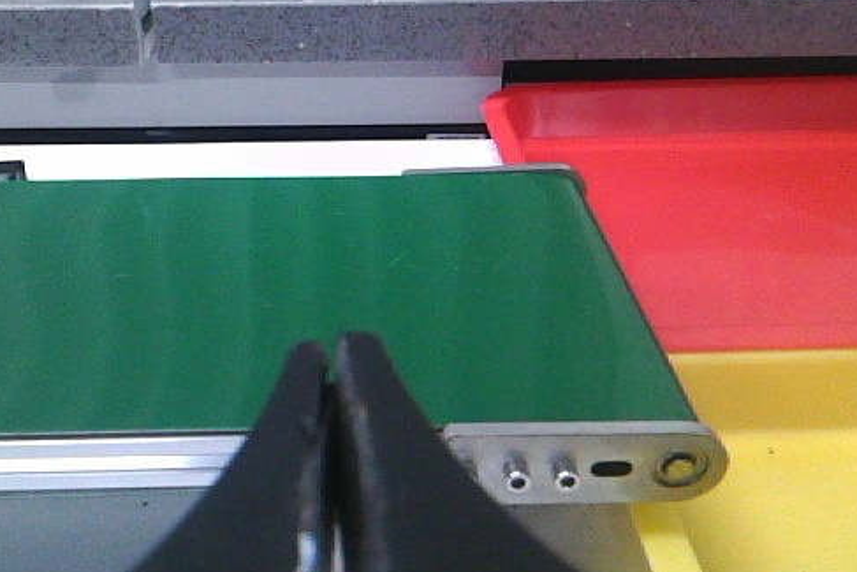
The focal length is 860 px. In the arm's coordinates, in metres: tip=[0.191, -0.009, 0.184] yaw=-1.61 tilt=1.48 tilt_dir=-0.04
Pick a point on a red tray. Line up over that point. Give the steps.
Red tray: at (720, 208)
Going straight down, the gripper lands: below the image
Offset right in the image ≈ 0.212 m
Offset up in the image ≈ 0.335 m
Image right, in the arm's axes = (cos(yaw), sin(yaw)) = (cos(-1.61), sin(-1.61)) = (-0.039, -0.999)
Image up, in the arm's axes = (-sin(yaw), cos(yaw)) = (0.999, -0.039)
Move = offset right × image right + offset up × image up = 0.212 × (-0.039, -0.999) + 0.335 × (0.999, -0.039) = (0.326, -0.225) m
Target = tip + move = (0.191, -0.009) + (0.326, -0.225) = (0.517, -0.234) m
Length of the move = √(0.326² + (-0.225)²) = 0.396 m
Lined up to begin with (within 0.02 m)? 0.396 ≥ 0.02, so no
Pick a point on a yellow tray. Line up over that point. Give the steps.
Yellow tray: at (808, 470)
Going straight down, the gripper lands: below the image
Offset right in the image ≈ 0.171 m
Offset up in the image ≈ 0.151 m
Image right, in the arm's axes = (cos(yaw), sin(yaw)) = (cos(-1.61), sin(-1.61)) = (-0.039, -0.999)
Image up, in the arm's axes = (-sin(yaw), cos(yaw)) = (0.999, -0.039)
Move = offset right × image right + offset up × image up = 0.171 × (-0.039, -0.999) + 0.151 × (0.999, -0.039) = (0.144, -0.177) m
Target = tip + move = (0.191, -0.009) + (0.144, -0.177) = (0.335, -0.186) m
Length of the move = √(0.144² + (-0.177)²) = 0.228 m
Lined up to begin with (within 0.02 m)? 0.228 ≥ 0.02, so no
